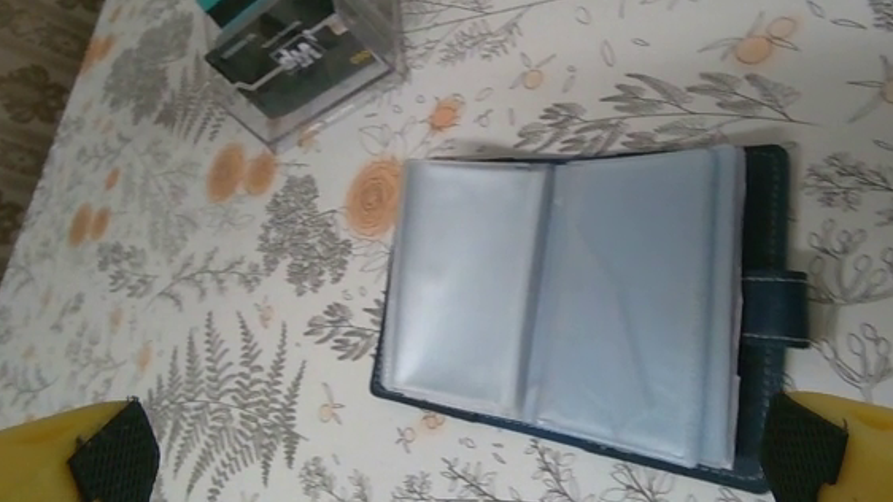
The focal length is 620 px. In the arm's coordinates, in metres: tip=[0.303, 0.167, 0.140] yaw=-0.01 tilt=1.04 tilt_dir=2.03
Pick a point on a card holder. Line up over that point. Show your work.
Card holder: at (774, 318)
Spot straight below the gripper: (701, 446)
Error right in the picture ≈ 0.027 m
Error up in the picture ≈ 0.032 m
Picture right, in the arm's axes = (cos(yaw), sin(yaw)) = (cos(-0.01), sin(-0.01)) = (1.000, -0.010)
Picture up, in the arm's axes = (-sin(yaw), cos(yaw)) = (0.010, 1.000)
Move = error right × picture right + error up × picture up = 0.027 × (1.000, -0.010) + 0.032 × (0.010, 1.000) = (0.027, 0.032) m
Target = tip + move = (0.303, 0.167) + (0.027, 0.032) = (0.330, 0.199) m
Distance to move = √(0.027² + 0.032²) = 0.042 m
Already lined up (within 0.02 m)? 0.042 ≥ 0.02, so no
